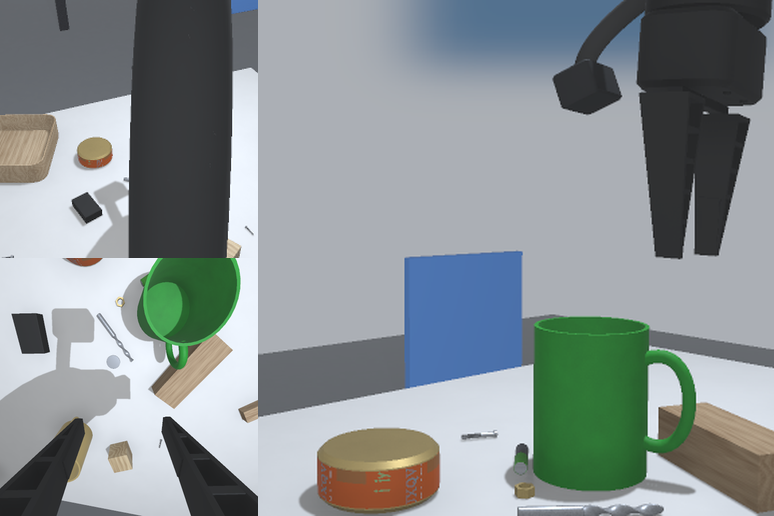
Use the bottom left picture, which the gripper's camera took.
By how much, and which way, is the drill bit at (113, 335) off to the side of the gripper?
-> Left: 16 mm.
fingertips to the block at (192, 372) under 400 mm?
(1) Yes
(2) No
-> (1) Yes
Lateral offset, tool tip to the nut at (117, 301)?
-> Left: 9 mm.
Suppose you drive the end effector forward by 140 mm. Would you still come up short of the coin at (113, 361)?
(1) Yes
(2) No
-> (1) Yes
From the wrist camera view, how far is the box at (31, 333) from the fingertips?
(1) 228 mm
(2) 701 mm
(3) 400 mm
-> (1) 228 mm
The drill bit at (113, 335): how far in front of the fingers, along the direction the hand points?
(1) 105 mm
(2) 168 mm
(3) 66 mm
(4) 42 mm
-> (2) 168 mm
I want to know the distance between the gripper fingertips and the mug at (188, 301).
(1) 437 mm
(2) 224 mm
-> (2) 224 mm
Hey, is the hand aimed at the coin at (113, 361) to within about 10 mm?
(1) Yes
(2) No
-> (2) No
